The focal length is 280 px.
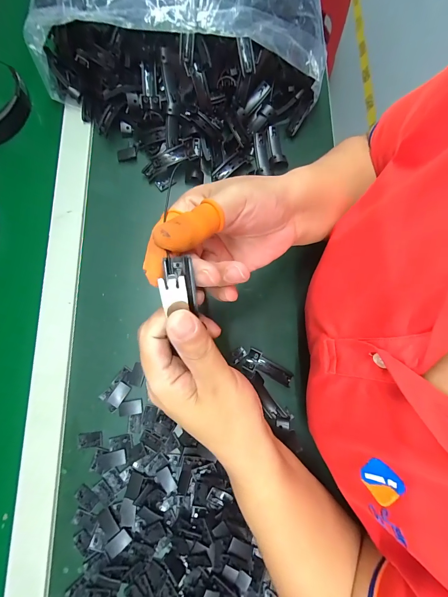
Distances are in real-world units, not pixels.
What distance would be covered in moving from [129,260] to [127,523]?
0.30 m

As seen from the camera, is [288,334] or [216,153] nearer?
[288,334]

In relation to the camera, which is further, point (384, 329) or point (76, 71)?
point (76, 71)

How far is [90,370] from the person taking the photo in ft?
1.07

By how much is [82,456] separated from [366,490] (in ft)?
0.94

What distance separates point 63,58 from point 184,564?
625 mm

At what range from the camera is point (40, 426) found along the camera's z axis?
32.2cm

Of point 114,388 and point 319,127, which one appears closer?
point 114,388

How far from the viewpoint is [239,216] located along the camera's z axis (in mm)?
187

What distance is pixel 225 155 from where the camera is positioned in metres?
0.40

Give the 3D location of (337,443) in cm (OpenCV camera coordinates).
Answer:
(8.8, 11.3, 21.7)

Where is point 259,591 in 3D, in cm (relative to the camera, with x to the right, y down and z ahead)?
(3.6, 30.0, 28.5)

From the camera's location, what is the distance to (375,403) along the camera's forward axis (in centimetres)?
19.8

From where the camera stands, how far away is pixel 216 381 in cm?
17.3

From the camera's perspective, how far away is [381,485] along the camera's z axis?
0.607 feet

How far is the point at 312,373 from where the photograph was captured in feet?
0.84

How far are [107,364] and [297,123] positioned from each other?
41.9 cm

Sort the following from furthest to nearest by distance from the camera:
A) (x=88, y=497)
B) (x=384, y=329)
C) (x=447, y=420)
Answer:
1. (x=88, y=497)
2. (x=384, y=329)
3. (x=447, y=420)

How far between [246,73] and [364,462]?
44.2cm

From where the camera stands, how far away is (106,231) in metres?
0.37

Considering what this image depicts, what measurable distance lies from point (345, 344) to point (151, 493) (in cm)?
25.8

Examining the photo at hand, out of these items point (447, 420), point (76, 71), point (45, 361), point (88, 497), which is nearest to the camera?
point (447, 420)

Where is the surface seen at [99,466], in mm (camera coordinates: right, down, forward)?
(-138, 185, 308)
